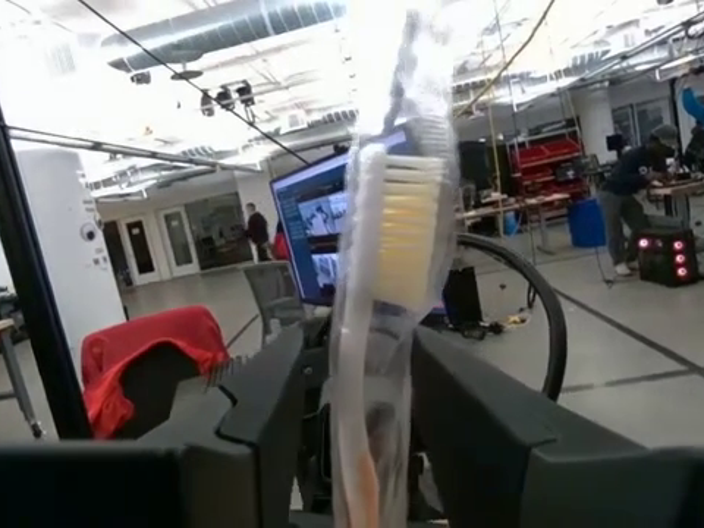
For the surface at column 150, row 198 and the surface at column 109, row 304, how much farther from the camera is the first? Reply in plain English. It's 1.44m deeper.
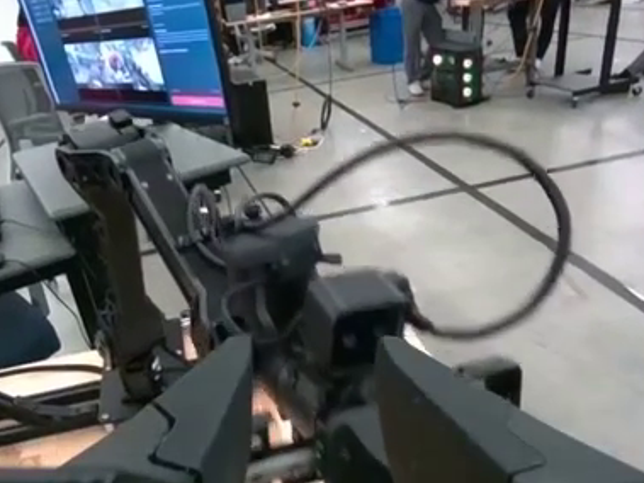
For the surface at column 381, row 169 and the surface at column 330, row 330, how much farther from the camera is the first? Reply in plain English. It's 3.52m deeper.
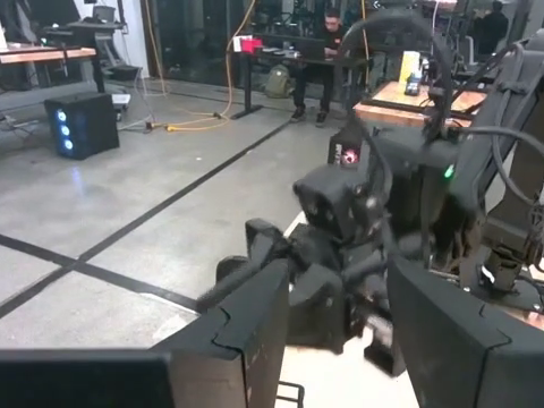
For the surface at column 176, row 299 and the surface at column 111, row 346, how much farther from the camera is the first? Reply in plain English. It's 0.24m deeper.
